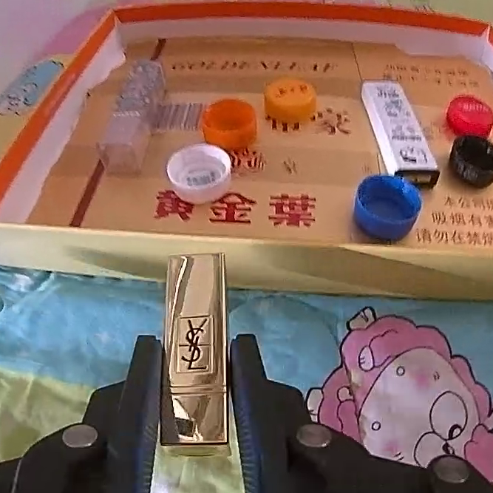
Is the gold lipstick case seen at (193, 330) supposed to come closer to the camera or go farther from the camera to get to the yellow cap seen at (291, 100)?
a: farther
b: closer
Answer: a
If the robot picked up the gold lipstick case seen at (193, 330), which way would it have to carry it in the image to reach the yellow cap seen at (291, 100), down or up?
a: up
b: down
Answer: a
Looking at this image, is the gold lipstick case seen at (193, 330) placed to the right or the left of the yellow cap seen at (291, 100)?
a: left
b: right
Answer: a
Would the gold lipstick case seen at (193, 330) turn out narrow enough for fingers spreading to 3 cm?
a: No
b: Yes
Answer: b
